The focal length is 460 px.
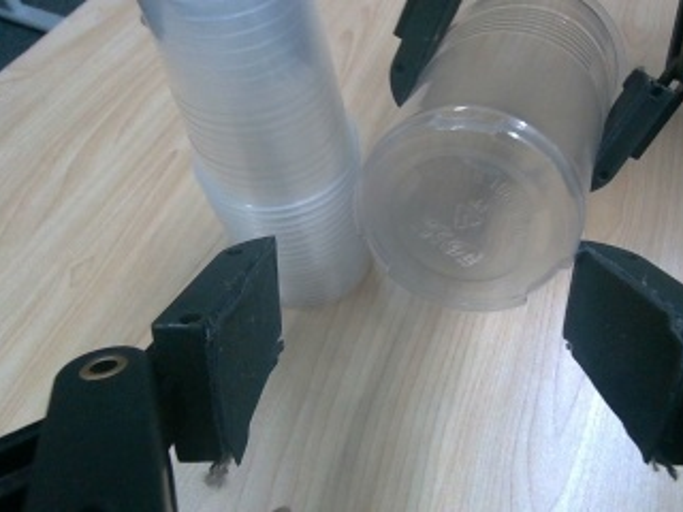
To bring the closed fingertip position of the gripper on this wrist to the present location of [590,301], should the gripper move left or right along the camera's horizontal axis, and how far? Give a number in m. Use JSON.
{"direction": "right", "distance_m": 0.030}

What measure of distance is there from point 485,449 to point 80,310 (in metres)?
0.235

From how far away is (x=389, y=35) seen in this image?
38.3 centimetres

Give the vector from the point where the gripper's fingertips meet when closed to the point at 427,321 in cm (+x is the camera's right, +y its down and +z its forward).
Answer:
(2.8, 2.8, 13.7)

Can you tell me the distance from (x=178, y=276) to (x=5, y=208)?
5.55 inches

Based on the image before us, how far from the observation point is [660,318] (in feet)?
0.225

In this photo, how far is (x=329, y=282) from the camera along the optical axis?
0.796 ft

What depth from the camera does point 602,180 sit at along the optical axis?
0.142 m

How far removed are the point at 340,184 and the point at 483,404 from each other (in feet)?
0.419

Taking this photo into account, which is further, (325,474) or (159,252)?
(159,252)

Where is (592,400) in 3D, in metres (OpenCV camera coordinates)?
(0.124, 0.071, 0.218)

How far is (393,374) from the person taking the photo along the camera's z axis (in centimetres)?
23.7

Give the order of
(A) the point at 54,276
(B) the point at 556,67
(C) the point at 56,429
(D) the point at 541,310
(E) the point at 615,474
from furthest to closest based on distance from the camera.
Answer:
1. (A) the point at 54,276
2. (D) the point at 541,310
3. (E) the point at 615,474
4. (B) the point at 556,67
5. (C) the point at 56,429

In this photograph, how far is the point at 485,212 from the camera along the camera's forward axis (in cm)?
9.5

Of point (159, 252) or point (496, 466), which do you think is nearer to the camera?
point (496, 466)

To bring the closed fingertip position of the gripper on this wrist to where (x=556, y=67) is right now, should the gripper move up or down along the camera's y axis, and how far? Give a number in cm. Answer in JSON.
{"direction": "up", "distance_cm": 5.4}

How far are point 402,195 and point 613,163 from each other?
0.270 feet

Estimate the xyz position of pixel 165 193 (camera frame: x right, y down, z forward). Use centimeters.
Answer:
(-11.6, -4.2, 31.9)

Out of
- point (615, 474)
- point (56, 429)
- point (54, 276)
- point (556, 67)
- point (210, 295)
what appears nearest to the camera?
point (56, 429)

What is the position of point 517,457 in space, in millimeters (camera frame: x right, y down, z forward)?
(82, 94, 209)

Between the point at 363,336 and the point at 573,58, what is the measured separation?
0.170 metres

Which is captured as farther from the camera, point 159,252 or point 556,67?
point 159,252

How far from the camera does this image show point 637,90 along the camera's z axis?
0.128 metres

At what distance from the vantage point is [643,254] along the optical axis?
0.254 m

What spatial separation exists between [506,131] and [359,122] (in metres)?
0.259

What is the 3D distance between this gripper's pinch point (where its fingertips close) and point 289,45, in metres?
0.087

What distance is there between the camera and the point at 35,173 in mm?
341
